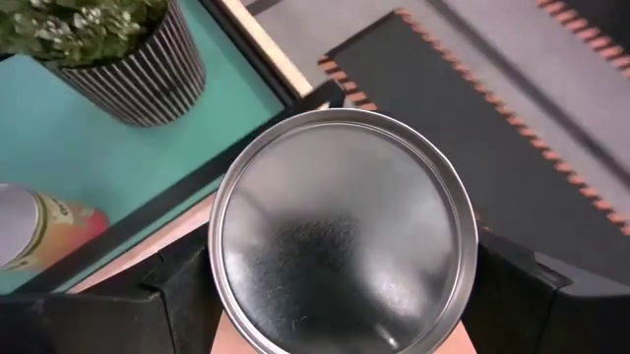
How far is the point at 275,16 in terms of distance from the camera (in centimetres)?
143.3

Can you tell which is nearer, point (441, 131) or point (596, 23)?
point (441, 131)

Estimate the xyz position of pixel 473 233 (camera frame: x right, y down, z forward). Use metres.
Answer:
(0.042, 0.015, 0.083)

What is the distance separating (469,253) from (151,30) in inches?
11.46

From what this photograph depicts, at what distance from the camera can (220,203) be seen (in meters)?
0.084

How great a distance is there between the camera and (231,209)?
84 millimetres

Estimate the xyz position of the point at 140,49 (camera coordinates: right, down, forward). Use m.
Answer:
(-0.143, -0.104, 0.261)

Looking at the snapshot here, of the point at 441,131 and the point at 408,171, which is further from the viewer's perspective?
the point at 441,131

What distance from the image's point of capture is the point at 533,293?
0.211ft

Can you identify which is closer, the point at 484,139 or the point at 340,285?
the point at 340,285

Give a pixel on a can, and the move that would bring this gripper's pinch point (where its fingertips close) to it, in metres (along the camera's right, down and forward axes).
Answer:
(343, 231), offset (-0.003, -0.004, -0.024)

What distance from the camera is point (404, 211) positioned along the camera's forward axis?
3.41 inches

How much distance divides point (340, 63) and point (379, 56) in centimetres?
17.9

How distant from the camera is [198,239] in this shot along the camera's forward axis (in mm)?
83

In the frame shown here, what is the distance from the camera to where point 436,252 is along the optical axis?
0.273ft

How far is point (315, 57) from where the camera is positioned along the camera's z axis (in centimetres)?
137.6

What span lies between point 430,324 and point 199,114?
0.357 m

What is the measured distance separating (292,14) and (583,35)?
1.333 meters
